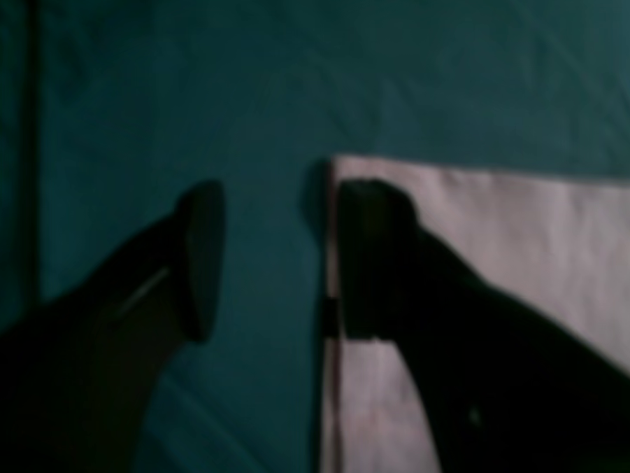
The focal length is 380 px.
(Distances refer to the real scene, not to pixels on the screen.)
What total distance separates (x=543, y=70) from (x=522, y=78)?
0.055 feet

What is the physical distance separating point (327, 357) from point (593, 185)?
200 millimetres

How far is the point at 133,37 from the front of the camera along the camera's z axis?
0.163 m

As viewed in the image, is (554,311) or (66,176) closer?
(66,176)

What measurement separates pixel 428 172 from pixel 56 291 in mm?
187

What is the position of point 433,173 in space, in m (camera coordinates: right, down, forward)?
(0.064, -0.034, 0.212)

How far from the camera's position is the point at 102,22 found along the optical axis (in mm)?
158

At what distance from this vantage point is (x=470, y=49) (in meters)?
0.216

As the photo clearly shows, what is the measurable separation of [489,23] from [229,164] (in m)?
0.169

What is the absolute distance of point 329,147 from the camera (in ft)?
0.631

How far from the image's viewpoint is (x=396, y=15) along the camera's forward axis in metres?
0.202

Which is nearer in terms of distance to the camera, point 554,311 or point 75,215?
point 75,215

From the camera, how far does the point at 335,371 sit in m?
0.198

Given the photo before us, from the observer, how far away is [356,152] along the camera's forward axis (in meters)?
0.197

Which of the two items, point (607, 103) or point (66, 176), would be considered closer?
point (66, 176)

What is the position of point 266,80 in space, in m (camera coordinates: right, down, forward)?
(-0.023, -0.075, 0.182)

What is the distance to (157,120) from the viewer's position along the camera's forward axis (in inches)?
6.54

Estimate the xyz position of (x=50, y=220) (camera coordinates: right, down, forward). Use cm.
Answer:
(-11.0, -0.7, 15.1)

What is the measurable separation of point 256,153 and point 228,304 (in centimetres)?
7.3

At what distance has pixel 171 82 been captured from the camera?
16.8 cm

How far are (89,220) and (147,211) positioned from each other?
2.4 centimetres
